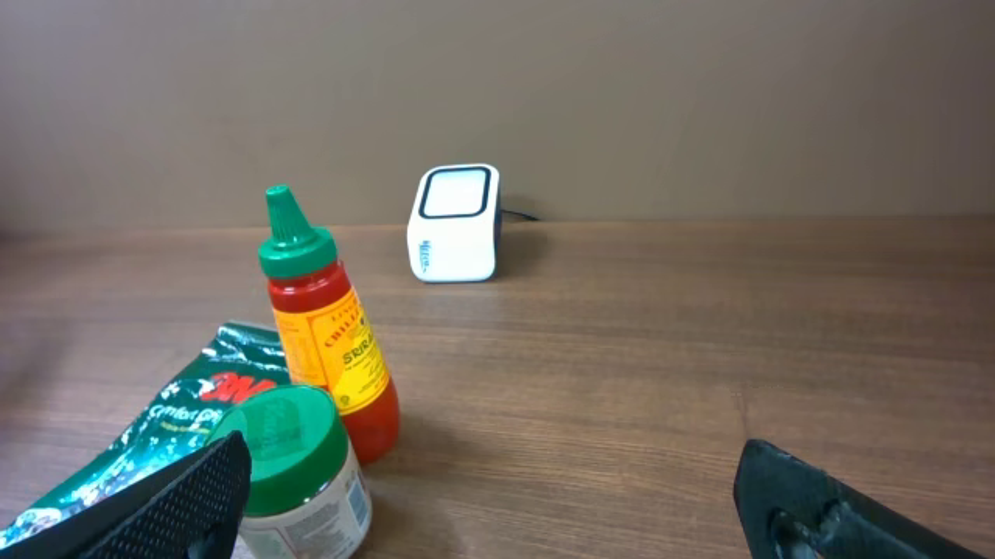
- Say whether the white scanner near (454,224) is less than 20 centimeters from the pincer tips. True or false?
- False.
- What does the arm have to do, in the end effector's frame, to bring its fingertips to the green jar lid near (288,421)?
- 9.7 centimeters to the left, 8.9 centimeters down, 11.5 centimeters forward.
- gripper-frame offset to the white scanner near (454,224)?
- 4.1 centimeters to the left, 9.1 centimeters down, 41.3 centimeters forward.
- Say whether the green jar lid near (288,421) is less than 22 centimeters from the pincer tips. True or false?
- True.
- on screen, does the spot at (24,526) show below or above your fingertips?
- Below.
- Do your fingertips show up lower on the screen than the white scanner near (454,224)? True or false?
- True.
